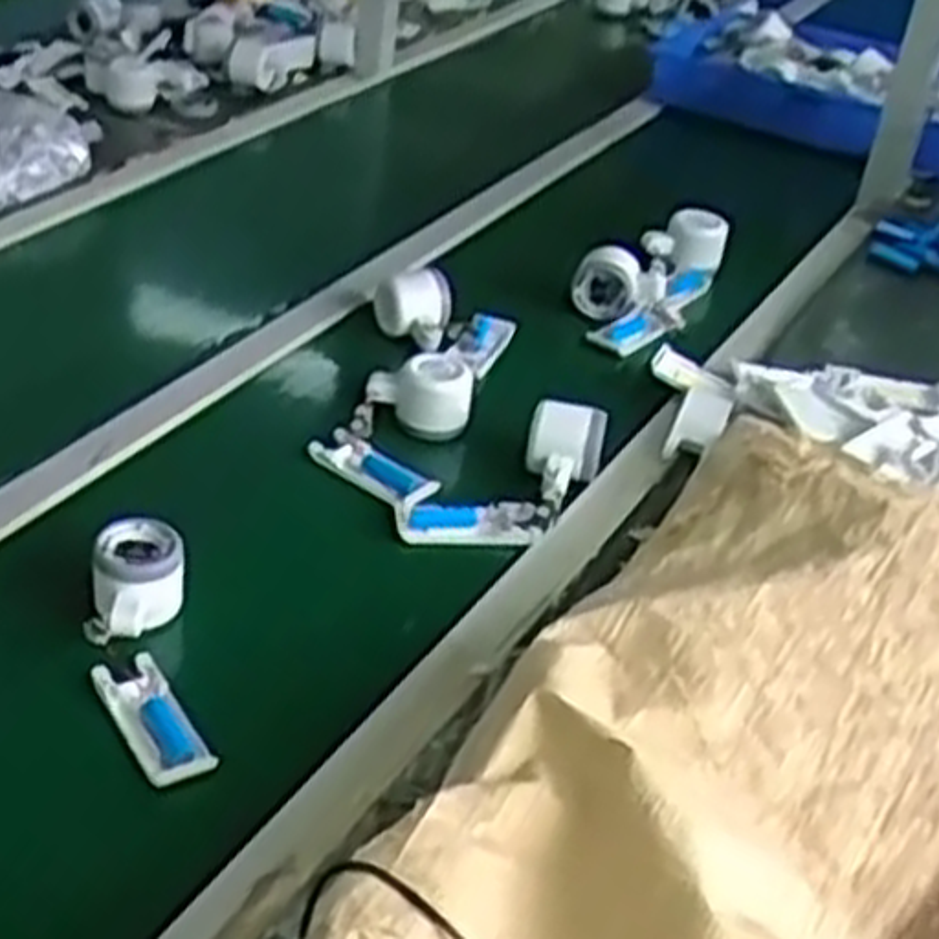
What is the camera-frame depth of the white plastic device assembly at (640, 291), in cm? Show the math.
Edges: (571, 303), (730, 230)
True size parallel to the image plane ≈ 16.8 cm
Size in the image = √((730 - 571)² + (303 - 230)²) = 175 px
Focal length ≈ 1370 px
Depth = focal length × true size / size in the image = 1370 × 16.8 / 175 = 131.5 cm
